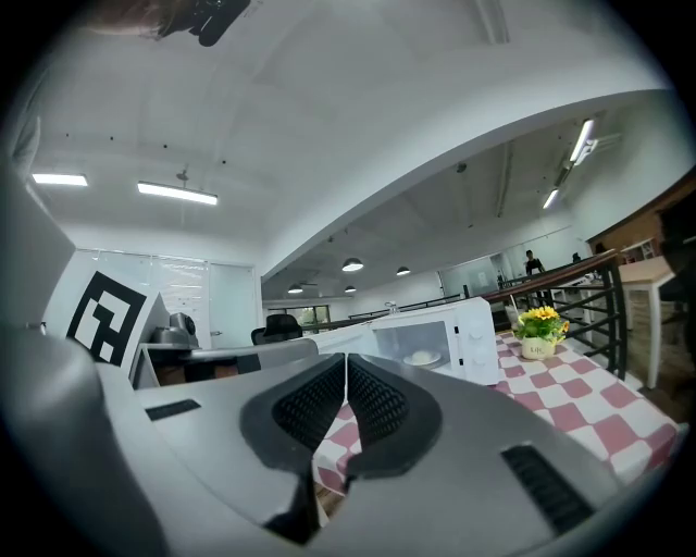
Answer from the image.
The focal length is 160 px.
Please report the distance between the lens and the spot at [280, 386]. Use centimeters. About 6.5cm
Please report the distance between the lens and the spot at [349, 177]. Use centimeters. About 177.0cm
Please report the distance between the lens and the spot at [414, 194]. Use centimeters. About 282.6cm
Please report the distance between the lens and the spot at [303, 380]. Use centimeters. About 7.1cm
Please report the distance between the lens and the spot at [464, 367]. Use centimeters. About 38.3cm
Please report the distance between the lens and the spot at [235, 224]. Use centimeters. About 322.6cm
